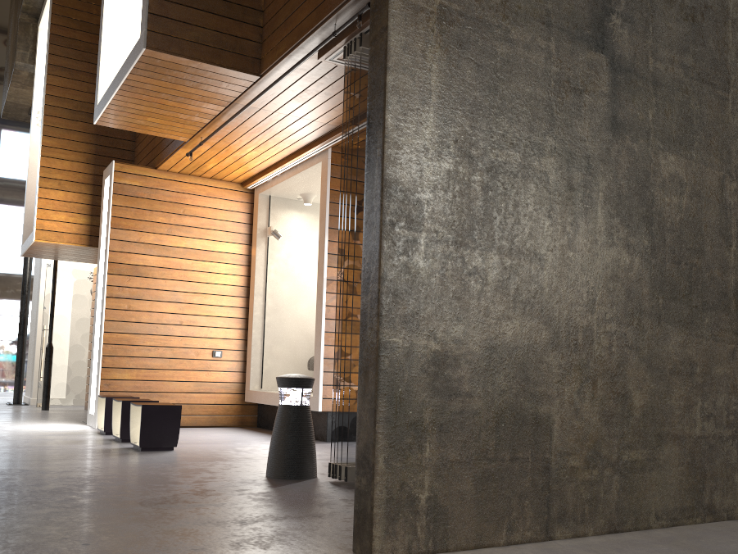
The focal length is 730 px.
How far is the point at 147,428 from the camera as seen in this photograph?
602 cm

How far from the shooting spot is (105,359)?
814cm

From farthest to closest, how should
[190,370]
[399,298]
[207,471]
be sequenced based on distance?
[190,370] > [207,471] > [399,298]

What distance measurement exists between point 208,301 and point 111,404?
194 cm

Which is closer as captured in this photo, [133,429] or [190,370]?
[133,429]

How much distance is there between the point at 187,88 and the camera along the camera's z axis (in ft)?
20.3

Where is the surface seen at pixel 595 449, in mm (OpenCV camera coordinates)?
(1062, 808, 3393)

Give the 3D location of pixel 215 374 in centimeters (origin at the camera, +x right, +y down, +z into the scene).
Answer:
(-188, 120, 879)

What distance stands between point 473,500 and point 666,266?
1.66 m

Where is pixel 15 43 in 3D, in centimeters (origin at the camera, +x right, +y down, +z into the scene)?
(-538, -355, 1105)

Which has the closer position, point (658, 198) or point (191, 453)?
point (658, 198)

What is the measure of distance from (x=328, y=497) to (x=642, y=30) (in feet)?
9.97

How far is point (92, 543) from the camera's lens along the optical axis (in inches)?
111

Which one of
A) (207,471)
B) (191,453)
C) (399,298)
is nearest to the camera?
(399,298)

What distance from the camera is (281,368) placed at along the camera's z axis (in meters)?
9.05

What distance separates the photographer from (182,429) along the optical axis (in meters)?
8.26

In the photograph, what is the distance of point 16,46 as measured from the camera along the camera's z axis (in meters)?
10.7

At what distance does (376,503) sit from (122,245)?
6436mm

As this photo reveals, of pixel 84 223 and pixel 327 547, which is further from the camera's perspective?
pixel 84 223

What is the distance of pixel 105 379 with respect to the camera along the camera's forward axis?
8116 mm

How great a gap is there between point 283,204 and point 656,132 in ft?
19.8

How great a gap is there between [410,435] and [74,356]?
34.6 feet

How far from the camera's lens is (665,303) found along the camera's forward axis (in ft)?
12.3
